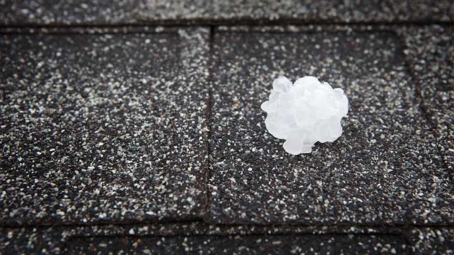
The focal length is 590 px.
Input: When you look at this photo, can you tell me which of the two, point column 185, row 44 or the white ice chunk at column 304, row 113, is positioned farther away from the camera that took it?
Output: point column 185, row 44
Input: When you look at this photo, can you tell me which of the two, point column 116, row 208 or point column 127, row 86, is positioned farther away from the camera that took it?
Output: point column 127, row 86
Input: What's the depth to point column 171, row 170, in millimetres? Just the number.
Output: 350
